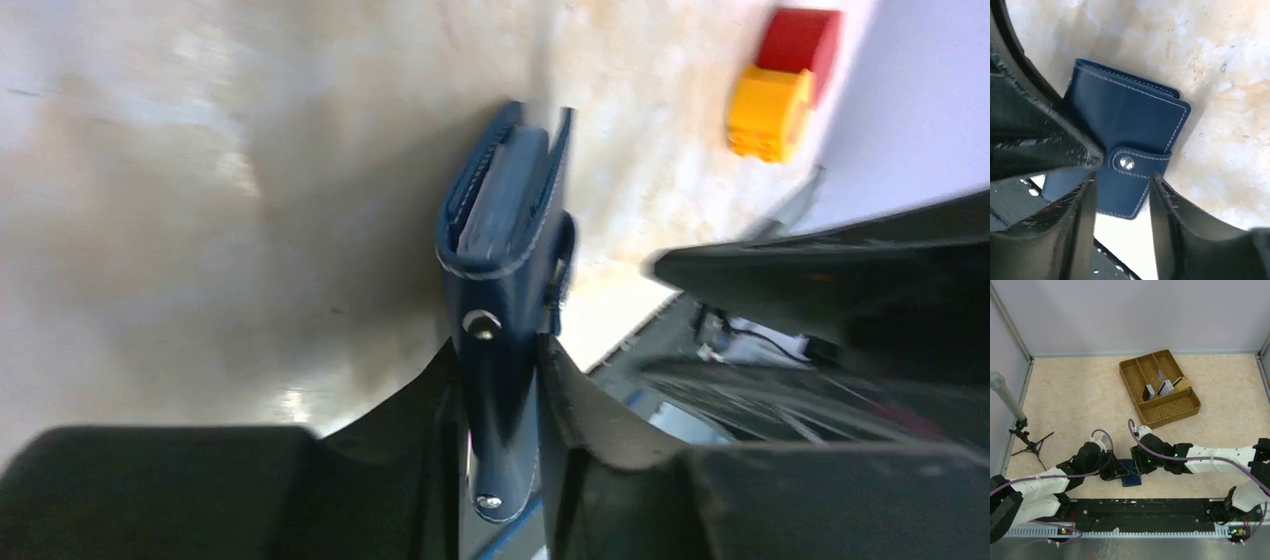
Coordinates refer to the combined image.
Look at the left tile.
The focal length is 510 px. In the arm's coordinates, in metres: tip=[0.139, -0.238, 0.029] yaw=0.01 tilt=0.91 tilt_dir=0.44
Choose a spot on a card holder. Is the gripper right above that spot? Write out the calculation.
Card holder: pixel (503, 210)
Spot straight below the gripper: (452, 319)
Gap right in the picture ~ -0.016 m, ignoring height (the point only appears right of the landing spot because of the viewpoint)
Gap up in the picture ~ 0.052 m
Picture right, in the arm's axes = (cos(yaw), sin(yaw)) = (cos(0.01), sin(0.01)) = (1.000, 0.010)
Picture up, in the arm's axes = (-sin(yaw), cos(yaw)) = (-0.010, 1.000)
Move = gap right * picture right + gap up * picture up = -0.016 * (1.000, 0.010) + 0.052 * (-0.010, 1.000) = (-0.017, 0.052) m
Target = tip + move = (0.139, -0.238) + (-0.017, 0.052) = (0.122, -0.186) m
Length of the move = sqrt((-0.017)**2 + 0.052**2) = 0.055 m
Lined up (within 0.02 m)? 0.055 >= 0.02, so no
